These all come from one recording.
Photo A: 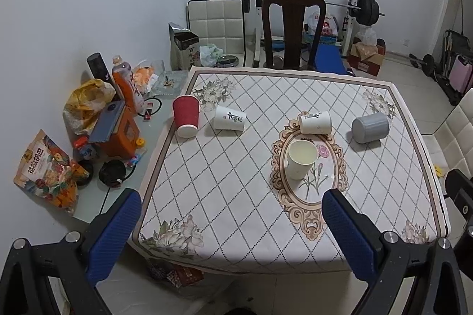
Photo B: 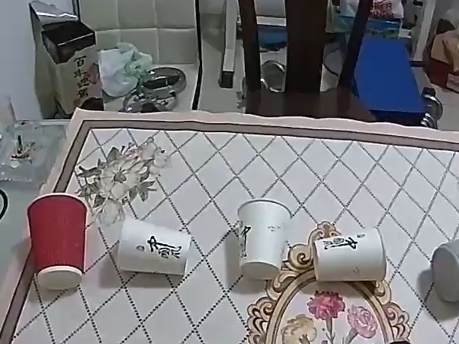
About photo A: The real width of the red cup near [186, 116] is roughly 7.5 cm.
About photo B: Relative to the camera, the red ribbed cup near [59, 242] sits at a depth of 58.5 cm.
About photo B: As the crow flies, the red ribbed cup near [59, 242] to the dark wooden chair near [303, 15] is 103.6 cm.
